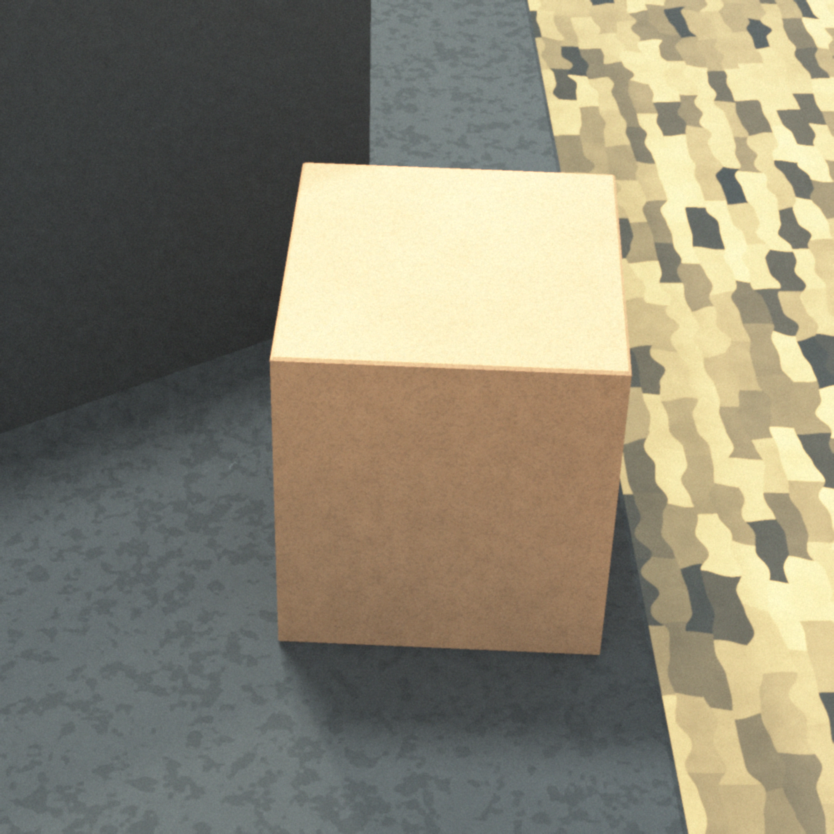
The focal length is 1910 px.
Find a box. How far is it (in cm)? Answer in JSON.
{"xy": [449, 408], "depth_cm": 48.6}
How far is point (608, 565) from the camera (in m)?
0.52
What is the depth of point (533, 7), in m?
2.96
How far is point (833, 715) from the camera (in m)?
1.79
